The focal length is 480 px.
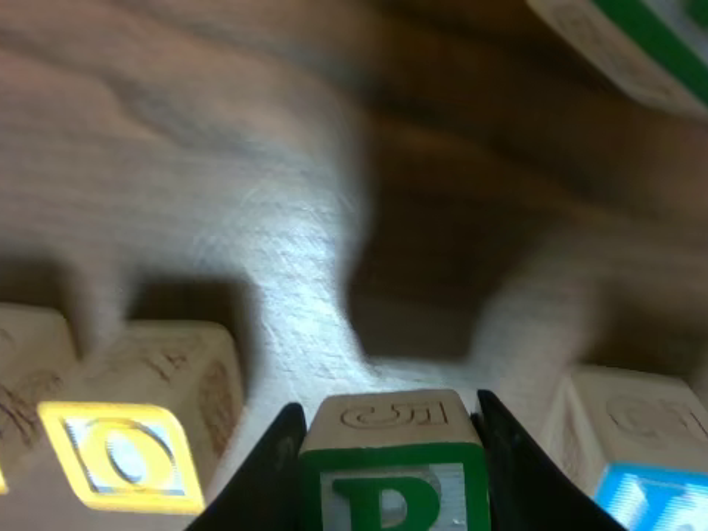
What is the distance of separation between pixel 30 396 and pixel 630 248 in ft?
0.465

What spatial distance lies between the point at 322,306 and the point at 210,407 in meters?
0.034

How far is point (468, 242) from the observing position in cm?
10.4

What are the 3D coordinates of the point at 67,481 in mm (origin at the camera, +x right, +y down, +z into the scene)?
(-91, 69, 156)

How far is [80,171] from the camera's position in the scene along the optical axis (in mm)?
109

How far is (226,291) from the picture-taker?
0.117 meters

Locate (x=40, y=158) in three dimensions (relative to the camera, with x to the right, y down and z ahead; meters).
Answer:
(-0.069, -0.024, 0.108)

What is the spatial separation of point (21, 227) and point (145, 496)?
69 mm

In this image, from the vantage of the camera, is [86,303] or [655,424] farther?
[86,303]

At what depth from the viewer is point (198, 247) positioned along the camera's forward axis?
0.113 metres

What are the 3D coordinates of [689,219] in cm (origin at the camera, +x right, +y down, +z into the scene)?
(7.0, -1.0, 9.6)

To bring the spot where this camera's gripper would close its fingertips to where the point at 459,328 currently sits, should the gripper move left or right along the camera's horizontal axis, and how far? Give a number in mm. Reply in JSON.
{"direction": "right", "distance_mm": 21}

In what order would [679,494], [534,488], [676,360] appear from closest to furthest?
[534,488] < [679,494] < [676,360]

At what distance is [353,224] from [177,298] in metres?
0.049

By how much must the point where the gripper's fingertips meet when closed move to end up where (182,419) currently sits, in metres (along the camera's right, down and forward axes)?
(-0.039, -0.003, 0.003)

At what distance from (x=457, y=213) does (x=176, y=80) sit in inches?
2.50

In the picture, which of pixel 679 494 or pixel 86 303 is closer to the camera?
pixel 679 494

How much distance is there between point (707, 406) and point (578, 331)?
41 millimetres

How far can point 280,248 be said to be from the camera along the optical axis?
0.111 m

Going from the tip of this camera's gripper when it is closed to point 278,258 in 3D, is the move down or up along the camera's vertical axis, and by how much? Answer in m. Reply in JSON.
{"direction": "up", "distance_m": 0.036}

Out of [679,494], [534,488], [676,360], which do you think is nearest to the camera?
[534,488]

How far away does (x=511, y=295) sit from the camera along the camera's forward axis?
10.8 cm

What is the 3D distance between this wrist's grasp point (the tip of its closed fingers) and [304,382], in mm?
36

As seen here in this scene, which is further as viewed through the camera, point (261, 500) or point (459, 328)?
point (459, 328)

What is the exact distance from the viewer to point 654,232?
9.8cm

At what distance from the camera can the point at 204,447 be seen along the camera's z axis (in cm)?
10.6

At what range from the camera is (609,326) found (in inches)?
4.28
